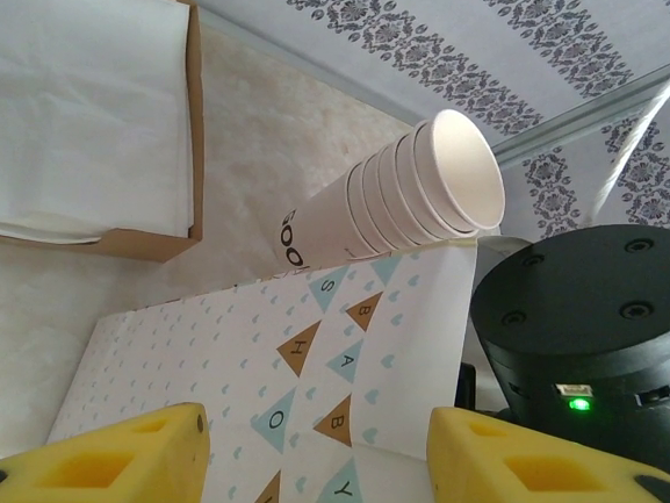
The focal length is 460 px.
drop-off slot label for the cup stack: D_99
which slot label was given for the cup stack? The cup stack goes to D_99.
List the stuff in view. Stacked paper cups, a brown-edged box with white lining, a sheet with lettered triangles and hearts, a black cylindrical device with a green light, a white cable, patterned wall covering and yellow gripper fingers.
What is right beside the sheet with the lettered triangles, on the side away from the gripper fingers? A stack of white paper cups is next to it.
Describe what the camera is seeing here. A wrist camera with yellow gripper fingers at the bottom edge looks at a stack of white paper cups, a sheet printed with lettered triangles and hearts, a brown-edged box with white lining, and a black cylindrical device.
How far from the point @ (x=192, y=117) is the spot at pixel (x=216, y=7), in cm? Reply in plain English. The spot at pixel (x=216, y=7) and the point @ (x=192, y=117) sit about 20.4 cm from each other.
